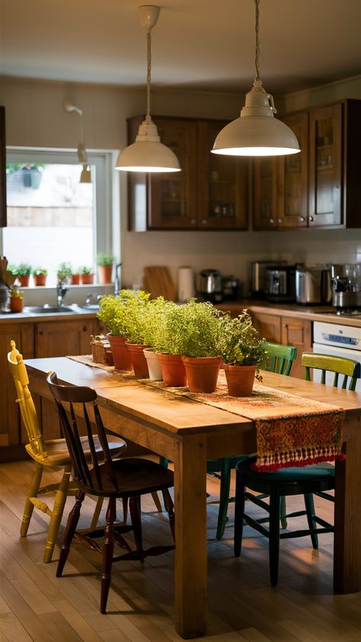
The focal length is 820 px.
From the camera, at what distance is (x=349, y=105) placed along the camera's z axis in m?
5.62

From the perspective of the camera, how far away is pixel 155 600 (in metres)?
3.31

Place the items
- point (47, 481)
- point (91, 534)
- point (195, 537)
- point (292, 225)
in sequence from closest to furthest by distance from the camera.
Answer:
point (195, 537)
point (91, 534)
point (47, 481)
point (292, 225)

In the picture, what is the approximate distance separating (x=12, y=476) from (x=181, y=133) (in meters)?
2.85

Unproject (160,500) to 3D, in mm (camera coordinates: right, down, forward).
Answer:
(-114, 1012, 4645)

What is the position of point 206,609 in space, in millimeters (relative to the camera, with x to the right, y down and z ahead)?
(93, 1053, 3008)

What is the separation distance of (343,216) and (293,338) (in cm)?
93

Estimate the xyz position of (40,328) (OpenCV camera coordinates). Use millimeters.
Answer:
(-958, 50, 5645)

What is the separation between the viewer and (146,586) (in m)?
3.44

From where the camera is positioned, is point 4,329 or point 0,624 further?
point 4,329

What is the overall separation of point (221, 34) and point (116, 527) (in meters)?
2.87

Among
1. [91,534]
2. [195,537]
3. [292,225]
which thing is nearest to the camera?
[195,537]

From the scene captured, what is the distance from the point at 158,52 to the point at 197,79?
0.92 m

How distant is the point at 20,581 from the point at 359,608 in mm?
1406

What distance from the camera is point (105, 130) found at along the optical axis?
6.36 meters

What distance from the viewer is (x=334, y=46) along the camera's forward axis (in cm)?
512

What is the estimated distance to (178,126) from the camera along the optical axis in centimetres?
627

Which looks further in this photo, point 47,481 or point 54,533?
point 47,481

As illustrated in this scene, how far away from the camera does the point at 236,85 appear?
20.8 ft

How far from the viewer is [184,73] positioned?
231 inches

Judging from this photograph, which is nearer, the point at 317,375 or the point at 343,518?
the point at 343,518

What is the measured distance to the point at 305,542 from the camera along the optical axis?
3.94 m

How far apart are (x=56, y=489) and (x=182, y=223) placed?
2838mm
